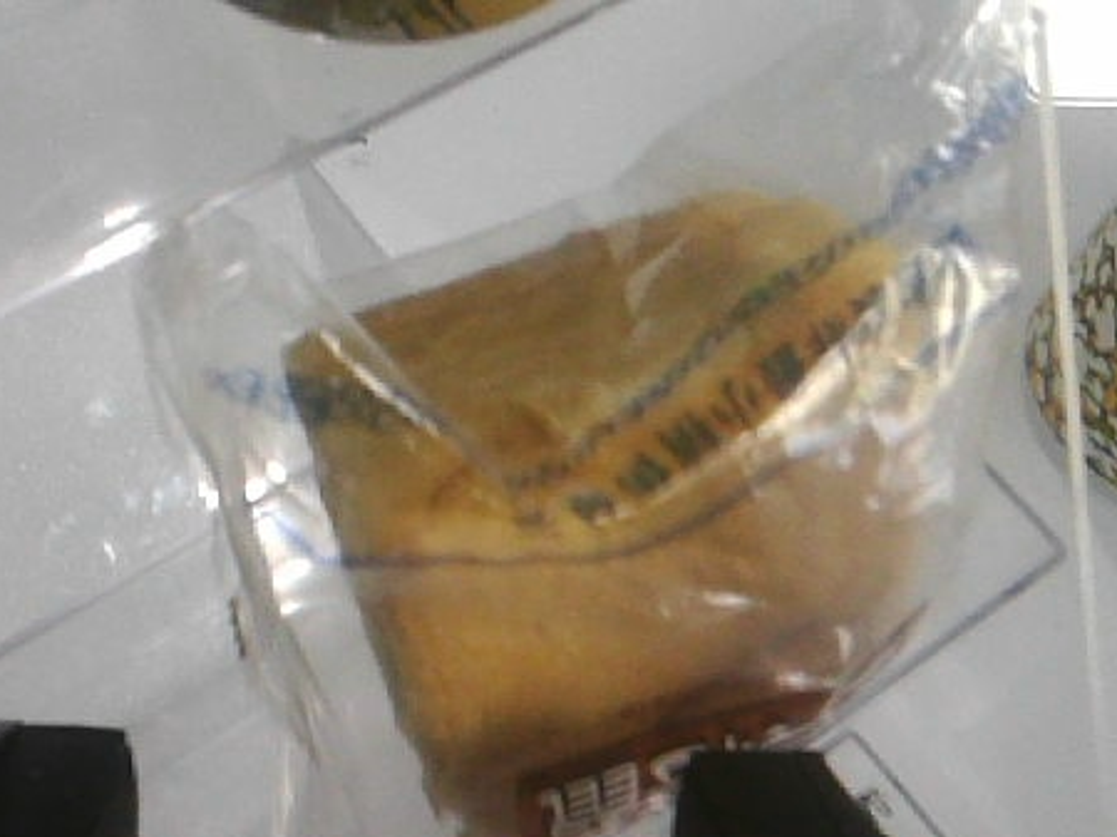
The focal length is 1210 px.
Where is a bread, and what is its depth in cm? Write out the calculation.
Pixel: (611, 572)
Edge pixels: (364, 612), (873, 437)
Size in pixels = √((873 - 364)² + (612 - 437)²) = 538 px
Real size ≈ 7.1 cm
Depth = focal length × real size / size in pixels = 1210 × 7.1 / 538 = 16.0 cm
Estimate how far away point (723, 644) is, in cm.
15.2
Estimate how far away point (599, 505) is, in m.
0.146
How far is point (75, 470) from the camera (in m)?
0.329
